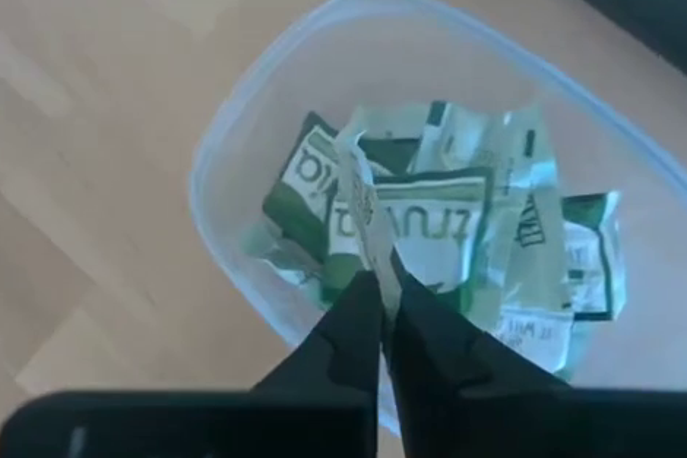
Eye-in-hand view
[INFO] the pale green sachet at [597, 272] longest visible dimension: 3.6 centimetres
